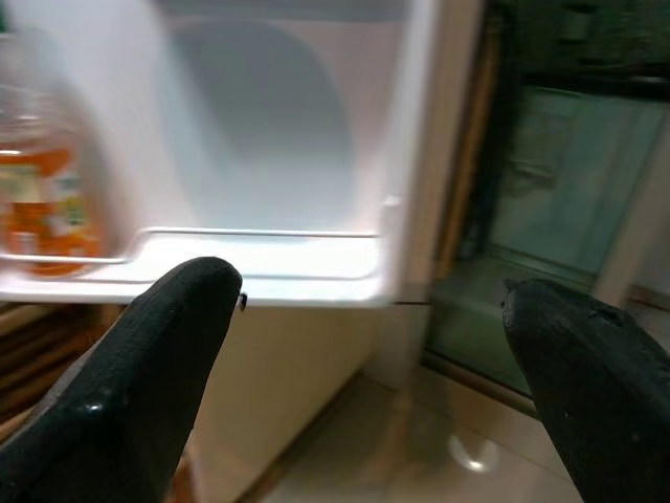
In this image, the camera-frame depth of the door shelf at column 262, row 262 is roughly 330 millimetres.
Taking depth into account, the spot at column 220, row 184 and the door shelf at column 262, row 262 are 69 millimetres apart.
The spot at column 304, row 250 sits 339 millimetres from the camera.
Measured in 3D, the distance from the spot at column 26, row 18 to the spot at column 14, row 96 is 57 millimetres.
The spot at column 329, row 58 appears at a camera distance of 290 millimetres.
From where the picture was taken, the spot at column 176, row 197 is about 331 millimetres away.
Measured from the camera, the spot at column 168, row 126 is 306 millimetres away.
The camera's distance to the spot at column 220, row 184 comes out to 330 millimetres.
